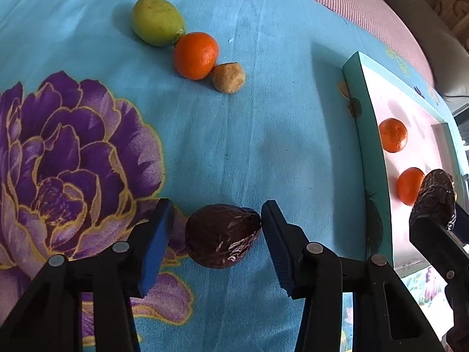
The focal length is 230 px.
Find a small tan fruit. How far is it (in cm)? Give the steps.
Location: (228, 77)
Edge pixels: (212, 81), (245, 75)
Size in the image = √((245 - 212)² + (81 - 75)²) = 34 px
Actual size ≈ 2.4 cm
Distance = focal length · actual size / size in the image = 230 · 2.4 / 34 = 16.2 cm
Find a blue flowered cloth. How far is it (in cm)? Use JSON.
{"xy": [57, 127], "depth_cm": 11.5}
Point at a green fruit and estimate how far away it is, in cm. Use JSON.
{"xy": [157, 21], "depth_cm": 14.6}
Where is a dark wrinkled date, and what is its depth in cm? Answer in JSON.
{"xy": [220, 233], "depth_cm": 9.9}
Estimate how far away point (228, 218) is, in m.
0.104
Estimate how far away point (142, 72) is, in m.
0.150
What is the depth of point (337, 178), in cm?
15.9
